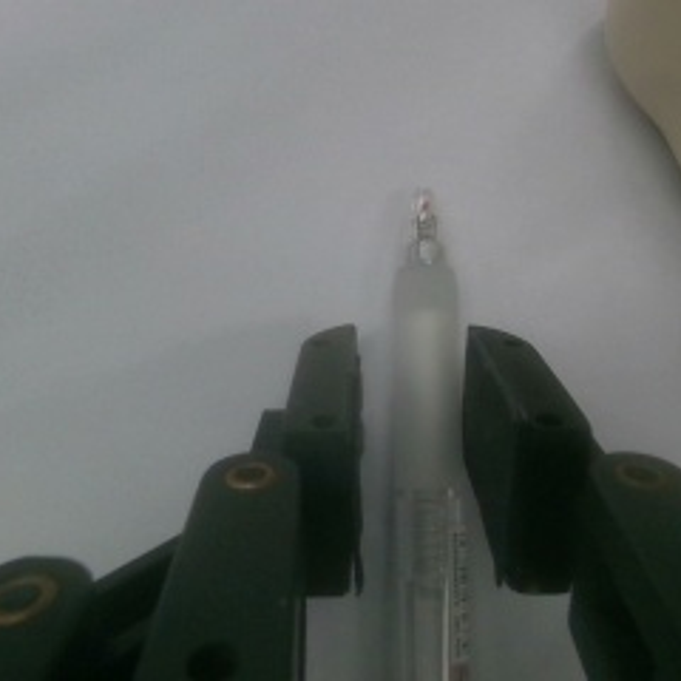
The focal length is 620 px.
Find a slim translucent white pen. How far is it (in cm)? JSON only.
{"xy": [429, 568], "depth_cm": 9.8}
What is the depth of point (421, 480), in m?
0.094
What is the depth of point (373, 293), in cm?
11.6
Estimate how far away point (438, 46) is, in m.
0.130
